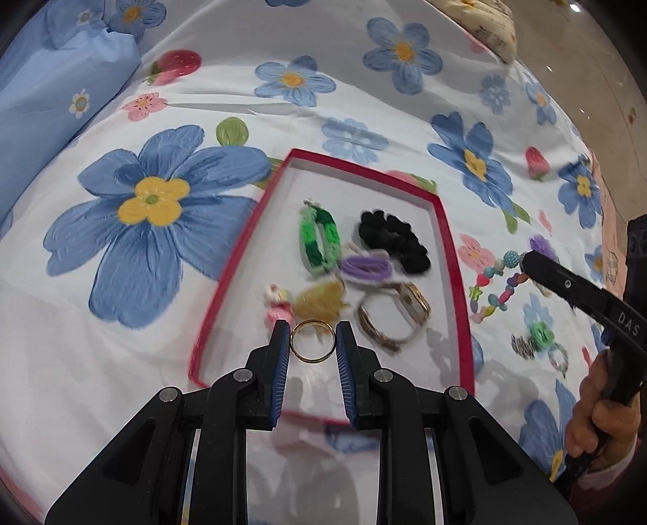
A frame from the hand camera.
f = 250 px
**Question:** What is the distance between the camera and the watch located at (398,315)? In centimetres, please. Number only.
**Answer:** 21.8

**Question:** camera to the pink charm located at (277,305) distance pls
In centimetres, please. Number only.
**Answer:** 19.7

**Question:** Along the viewing direction, how far away is the flowered bedsheet located at (121,323)? In centimetres, please. Number only.
**Answer:** 15.1

**Question:** I want the one farther from the camera, pixel (462,250) or the red-rimmed tray located at (239,259).
**Answer:** pixel (462,250)

**Question:** distance camera the black scrunchie located at (394,240)
In centimetres, please. Number only.
**Answer:** 24.9

